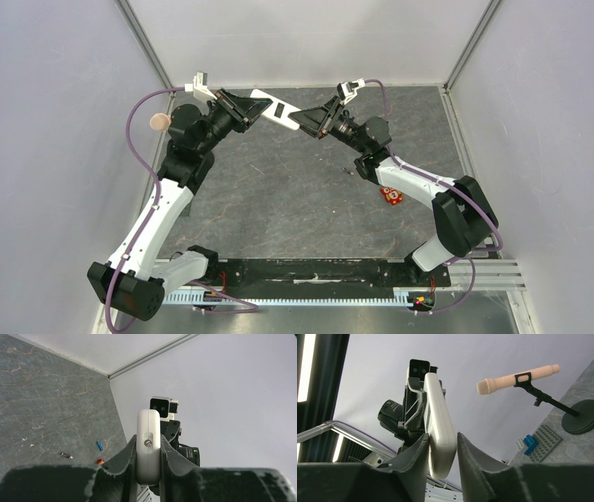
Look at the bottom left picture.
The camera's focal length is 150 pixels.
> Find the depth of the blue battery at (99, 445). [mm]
653 mm
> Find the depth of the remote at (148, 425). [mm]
110 mm
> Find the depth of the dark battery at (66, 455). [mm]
493 mm
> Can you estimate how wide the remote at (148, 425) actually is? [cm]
1.7 cm
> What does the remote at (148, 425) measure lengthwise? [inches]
2.1 in
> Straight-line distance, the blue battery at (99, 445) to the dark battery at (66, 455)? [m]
0.170 m
